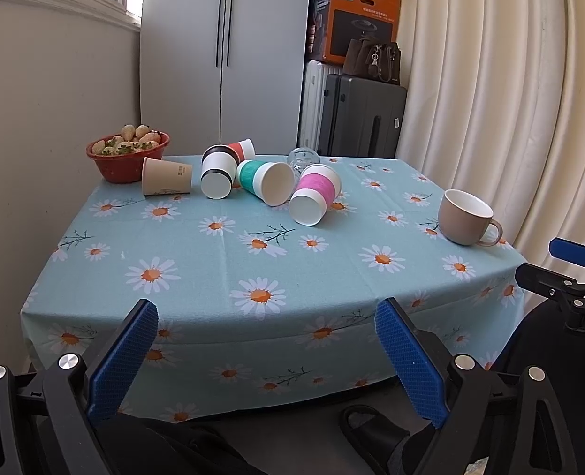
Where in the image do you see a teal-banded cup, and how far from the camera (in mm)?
(266,181), 460 mm

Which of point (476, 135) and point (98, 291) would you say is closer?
point (98, 291)

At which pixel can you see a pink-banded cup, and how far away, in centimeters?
[314, 195], 42.5 centimeters

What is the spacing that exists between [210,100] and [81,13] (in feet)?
3.38

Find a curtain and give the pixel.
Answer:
(502, 74)

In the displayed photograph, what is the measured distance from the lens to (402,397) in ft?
2.03

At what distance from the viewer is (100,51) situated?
0.83m

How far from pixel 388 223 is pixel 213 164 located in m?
0.32

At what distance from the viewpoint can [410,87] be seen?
4.206ft

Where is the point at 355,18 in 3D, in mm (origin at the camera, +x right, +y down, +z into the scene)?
(376, -1180, 1221)

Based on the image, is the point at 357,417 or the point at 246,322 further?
the point at 357,417

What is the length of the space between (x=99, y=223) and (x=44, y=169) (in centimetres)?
49.1

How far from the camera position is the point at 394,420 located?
1.848 ft

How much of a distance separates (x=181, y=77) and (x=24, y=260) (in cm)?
139.4

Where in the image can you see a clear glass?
[300,157]

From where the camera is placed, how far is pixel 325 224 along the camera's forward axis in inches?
18.23

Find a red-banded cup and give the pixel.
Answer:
(244, 149)

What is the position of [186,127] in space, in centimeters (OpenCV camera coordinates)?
(-65.8, -68.8, 163.8)

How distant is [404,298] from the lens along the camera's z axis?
1.123 feet

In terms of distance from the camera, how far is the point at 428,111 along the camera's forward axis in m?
1.24

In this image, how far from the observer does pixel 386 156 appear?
1493 mm

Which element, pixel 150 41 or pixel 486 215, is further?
pixel 150 41

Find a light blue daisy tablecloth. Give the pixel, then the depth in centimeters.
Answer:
[220,267], 34.8 centimeters
